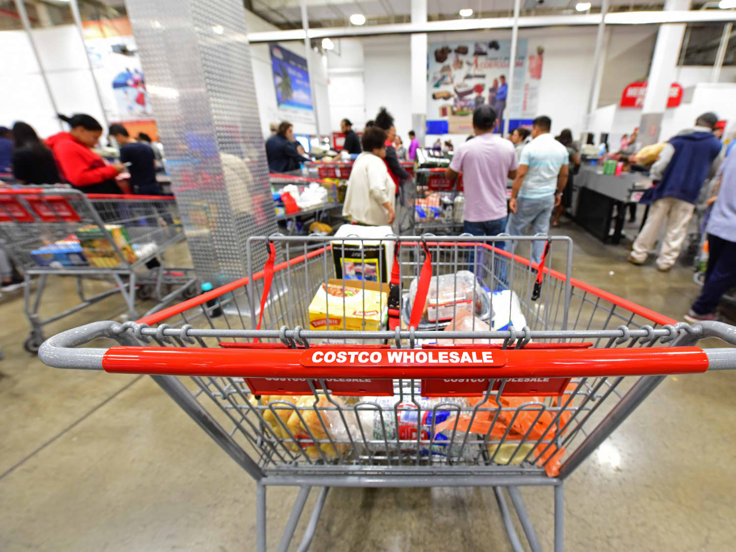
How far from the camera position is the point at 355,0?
8812 millimetres

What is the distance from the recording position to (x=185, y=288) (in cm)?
329

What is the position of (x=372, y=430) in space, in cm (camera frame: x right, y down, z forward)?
(1, 51, 108)

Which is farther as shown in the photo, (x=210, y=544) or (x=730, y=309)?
(x=730, y=309)

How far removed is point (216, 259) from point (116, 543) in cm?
201

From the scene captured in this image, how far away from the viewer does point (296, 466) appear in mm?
1018

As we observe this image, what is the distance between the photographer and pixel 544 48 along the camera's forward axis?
10.1m

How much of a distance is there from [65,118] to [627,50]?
587 inches

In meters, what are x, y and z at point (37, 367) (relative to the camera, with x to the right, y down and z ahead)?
(-2.53, 0.70, 2.50)

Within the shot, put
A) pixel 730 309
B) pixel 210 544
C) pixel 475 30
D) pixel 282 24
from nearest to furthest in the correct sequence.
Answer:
pixel 210 544
pixel 730 309
pixel 475 30
pixel 282 24

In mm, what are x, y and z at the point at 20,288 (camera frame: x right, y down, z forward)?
(-4200, 148, 3957)

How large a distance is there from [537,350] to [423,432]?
55 cm

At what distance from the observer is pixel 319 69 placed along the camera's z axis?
40.3 feet

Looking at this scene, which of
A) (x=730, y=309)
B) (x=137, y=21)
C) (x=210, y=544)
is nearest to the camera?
(x=210, y=544)

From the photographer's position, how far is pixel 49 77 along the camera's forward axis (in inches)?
357

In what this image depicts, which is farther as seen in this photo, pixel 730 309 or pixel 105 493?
pixel 730 309

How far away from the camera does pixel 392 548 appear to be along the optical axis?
4.26 feet

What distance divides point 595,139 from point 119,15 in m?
13.2

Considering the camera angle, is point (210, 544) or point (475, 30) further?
point (475, 30)

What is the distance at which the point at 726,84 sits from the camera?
795 centimetres

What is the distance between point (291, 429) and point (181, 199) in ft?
8.06

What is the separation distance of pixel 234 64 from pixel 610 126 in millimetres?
9132

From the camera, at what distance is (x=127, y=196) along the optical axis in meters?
2.93
